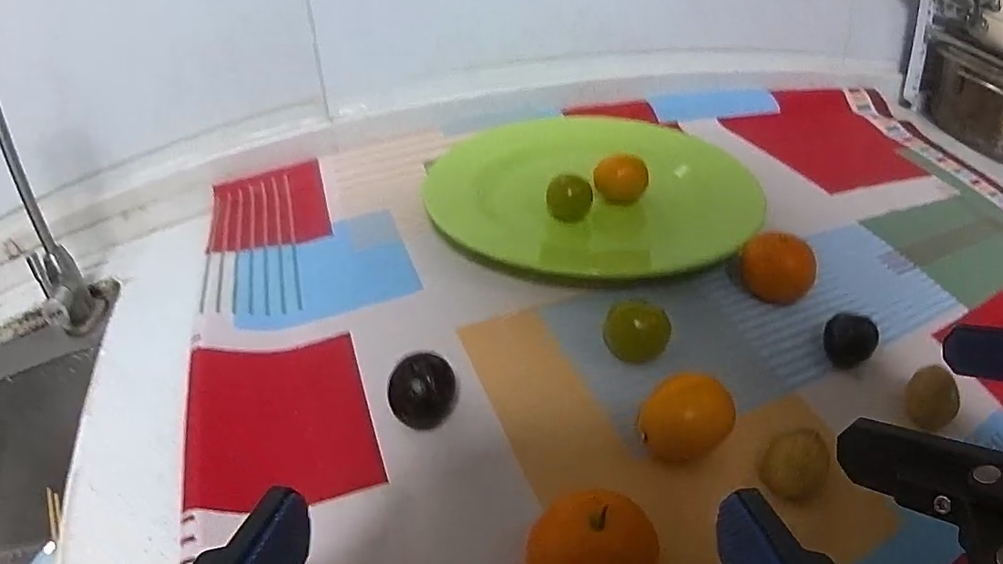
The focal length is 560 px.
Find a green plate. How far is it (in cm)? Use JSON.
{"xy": [703, 205], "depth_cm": 33.5}
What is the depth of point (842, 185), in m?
0.380
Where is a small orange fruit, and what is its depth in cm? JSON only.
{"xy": [592, 550], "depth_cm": 14.7}
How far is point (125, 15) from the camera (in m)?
0.280
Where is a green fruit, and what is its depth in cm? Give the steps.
Location: (638, 328)
Edge pixels: (603, 332), (670, 332)
Size in pixels = 670 − 603 = 67 px
Real size ≈ 3.0 cm
Depth = focal length × real size ÷ size in pixels = 560 × 3.0 ÷ 67 = 25.1 cm
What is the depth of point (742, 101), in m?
0.485
